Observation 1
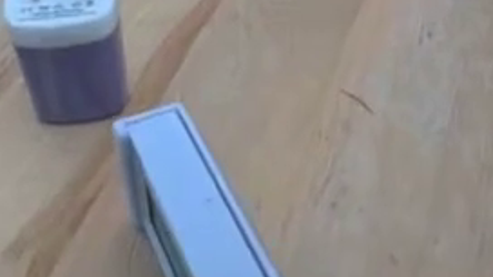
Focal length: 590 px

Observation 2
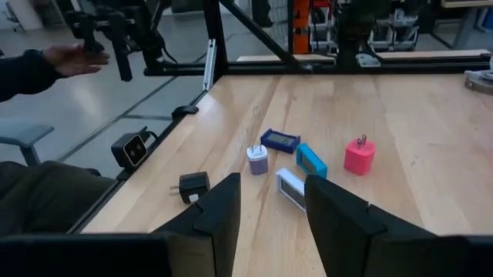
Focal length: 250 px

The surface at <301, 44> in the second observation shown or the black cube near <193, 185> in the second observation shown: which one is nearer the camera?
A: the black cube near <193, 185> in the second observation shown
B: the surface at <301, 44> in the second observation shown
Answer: A
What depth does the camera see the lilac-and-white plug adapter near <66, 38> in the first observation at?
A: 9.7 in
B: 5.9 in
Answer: B
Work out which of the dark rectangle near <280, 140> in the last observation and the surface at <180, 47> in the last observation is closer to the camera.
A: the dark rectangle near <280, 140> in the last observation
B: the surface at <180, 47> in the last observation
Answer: A
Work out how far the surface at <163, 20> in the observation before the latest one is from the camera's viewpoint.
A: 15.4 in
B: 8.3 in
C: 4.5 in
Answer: B
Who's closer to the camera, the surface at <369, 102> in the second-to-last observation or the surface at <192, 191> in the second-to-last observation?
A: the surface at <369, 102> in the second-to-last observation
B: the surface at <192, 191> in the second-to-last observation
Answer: B
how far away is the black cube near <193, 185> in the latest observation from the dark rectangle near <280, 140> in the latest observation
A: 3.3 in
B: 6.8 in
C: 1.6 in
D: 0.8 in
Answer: B
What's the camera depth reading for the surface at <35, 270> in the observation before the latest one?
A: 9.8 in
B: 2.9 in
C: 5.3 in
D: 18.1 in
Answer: C
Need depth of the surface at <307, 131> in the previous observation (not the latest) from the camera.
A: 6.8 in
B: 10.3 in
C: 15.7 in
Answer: A
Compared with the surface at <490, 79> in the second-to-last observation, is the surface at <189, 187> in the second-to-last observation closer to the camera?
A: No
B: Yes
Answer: B
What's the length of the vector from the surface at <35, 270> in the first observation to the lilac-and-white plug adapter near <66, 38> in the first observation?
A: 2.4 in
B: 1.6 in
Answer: A
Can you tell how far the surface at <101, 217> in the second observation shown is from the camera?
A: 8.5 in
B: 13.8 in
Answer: B
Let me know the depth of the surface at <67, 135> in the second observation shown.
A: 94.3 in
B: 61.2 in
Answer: A
